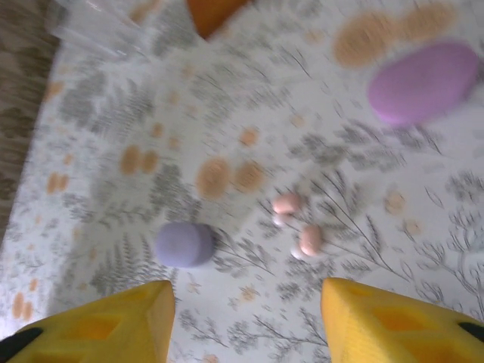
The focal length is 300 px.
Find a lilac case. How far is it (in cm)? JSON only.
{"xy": [429, 81], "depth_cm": 17.0}
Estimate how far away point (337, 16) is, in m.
0.246
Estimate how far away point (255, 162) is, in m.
0.262
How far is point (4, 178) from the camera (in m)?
0.624
